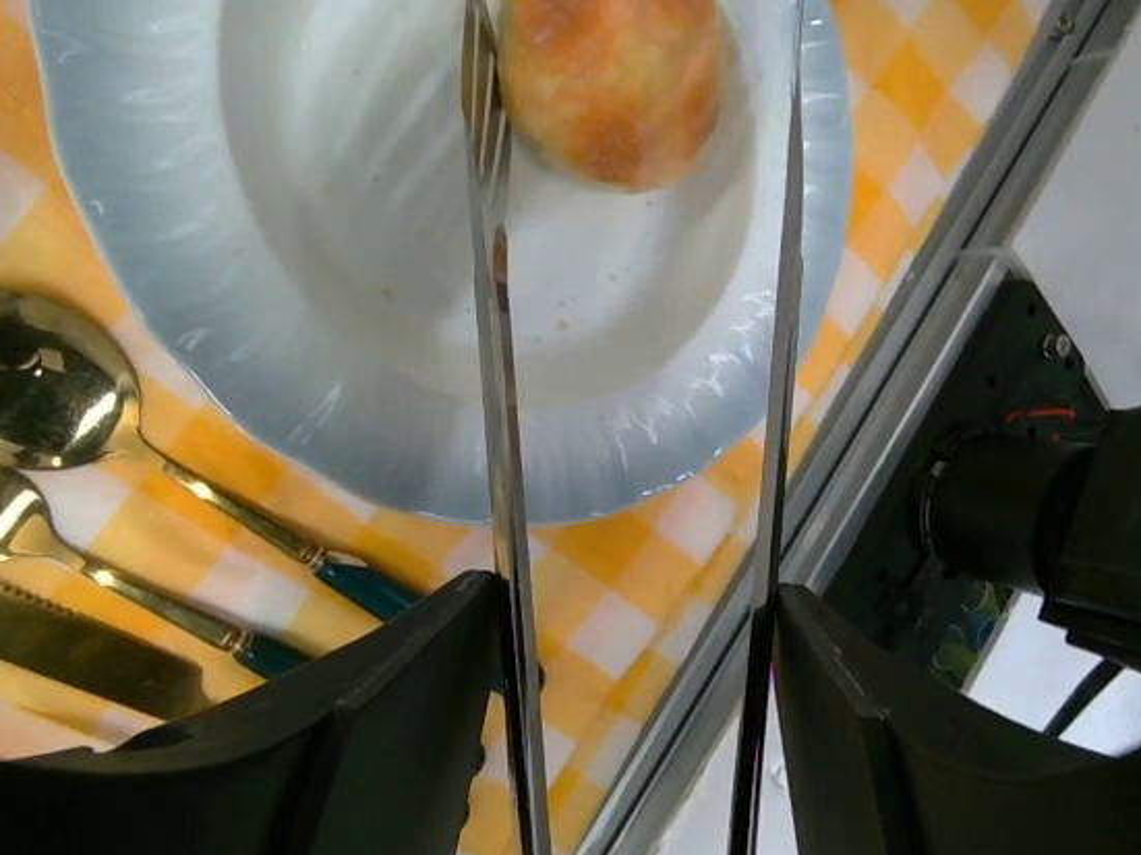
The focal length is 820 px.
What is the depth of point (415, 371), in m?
0.211
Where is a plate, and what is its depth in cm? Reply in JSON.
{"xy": [313, 272], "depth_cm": 19.9}
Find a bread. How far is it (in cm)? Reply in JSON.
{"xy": [611, 71], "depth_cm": 20.5}
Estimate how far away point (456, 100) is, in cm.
22.1
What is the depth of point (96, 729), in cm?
20.4
